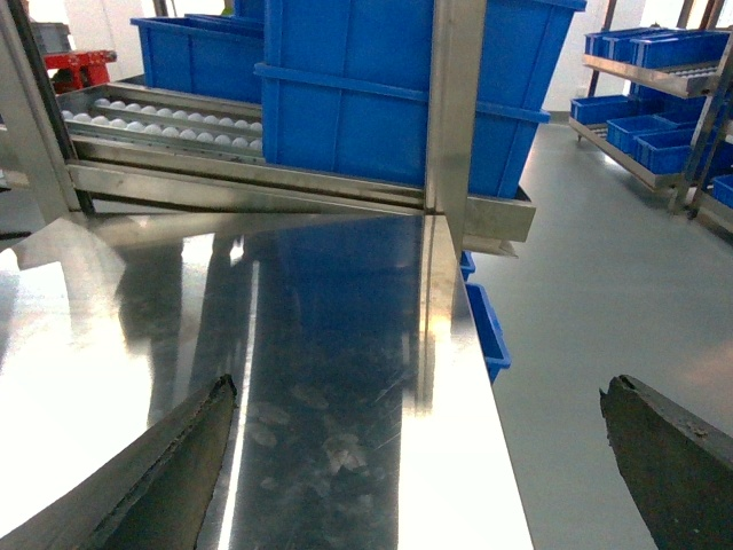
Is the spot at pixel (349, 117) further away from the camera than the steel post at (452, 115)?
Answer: Yes.
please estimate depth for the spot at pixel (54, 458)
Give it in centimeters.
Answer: 33.3 centimeters.
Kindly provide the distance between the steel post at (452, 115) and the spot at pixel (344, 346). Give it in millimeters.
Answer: 397 millimeters.
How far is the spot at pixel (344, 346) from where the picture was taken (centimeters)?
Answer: 44.9 centimeters.
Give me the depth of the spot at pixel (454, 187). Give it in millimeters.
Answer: 715 millimeters.
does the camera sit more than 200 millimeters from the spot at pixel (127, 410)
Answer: Yes.
